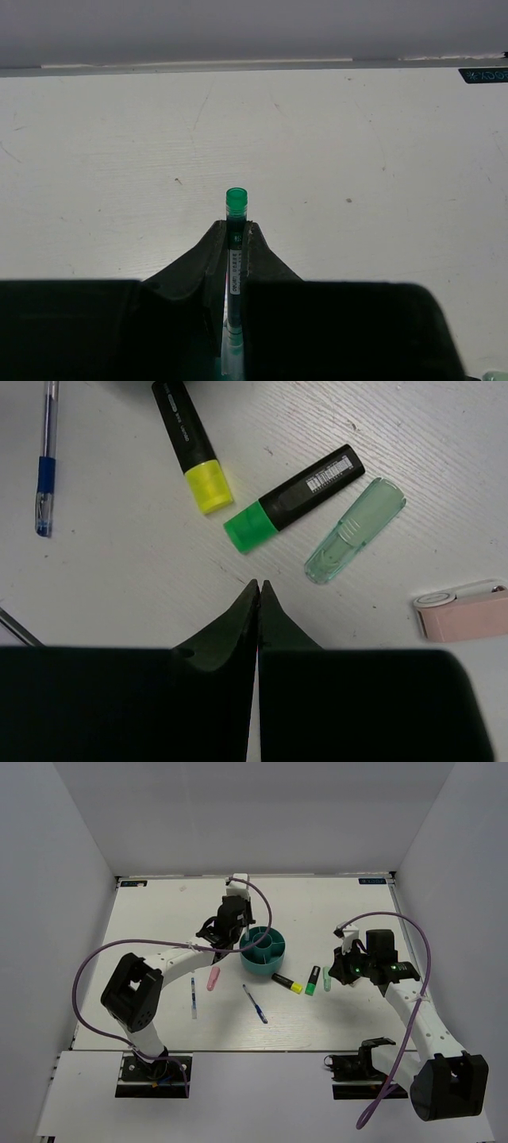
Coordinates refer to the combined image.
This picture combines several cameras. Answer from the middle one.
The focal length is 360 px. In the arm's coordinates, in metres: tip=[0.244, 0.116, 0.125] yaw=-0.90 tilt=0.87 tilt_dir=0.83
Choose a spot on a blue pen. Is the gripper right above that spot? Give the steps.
Blue pen: at (43, 444)
Going straight down, the gripper lands at: (295, 566)
Offset right in the image: about -0.210 m
Offset up in the image: about 0.097 m
Image right, in the arm's axes = (cos(yaw), sin(yaw)) = (cos(-0.90), sin(-0.90)) = (0.622, -0.783)
Image up, in the arm's axes = (-sin(yaw), cos(yaw)) = (0.783, 0.622)
Move = offset right * image right + offset up * image up = -0.210 * (0.622, -0.783) + 0.097 * (0.783, 0.622) = (-0.055, 0.225) m
Target = tip + move = (0.244, 0.116) + (-0.055, 0.225) = (0.189, 0.341) m
Distance to move = sqrt((-0.055)^2 + 0.225^2) = 0.232 m
Lined up (within 0.02 m)? 0.232 >= 0.02, so no
